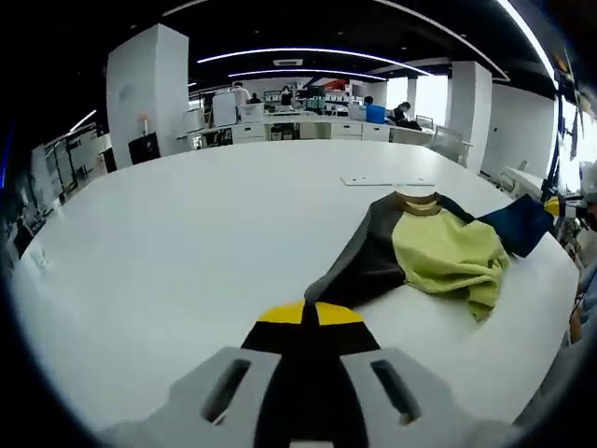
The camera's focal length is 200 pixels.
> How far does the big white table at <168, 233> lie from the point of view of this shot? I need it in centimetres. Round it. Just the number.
30
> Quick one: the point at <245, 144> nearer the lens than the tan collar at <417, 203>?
no
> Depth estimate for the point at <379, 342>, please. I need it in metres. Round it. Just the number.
0.16
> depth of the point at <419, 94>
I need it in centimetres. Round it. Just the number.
459
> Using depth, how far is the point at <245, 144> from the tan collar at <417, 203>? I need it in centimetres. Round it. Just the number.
82
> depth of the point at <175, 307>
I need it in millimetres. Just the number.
183
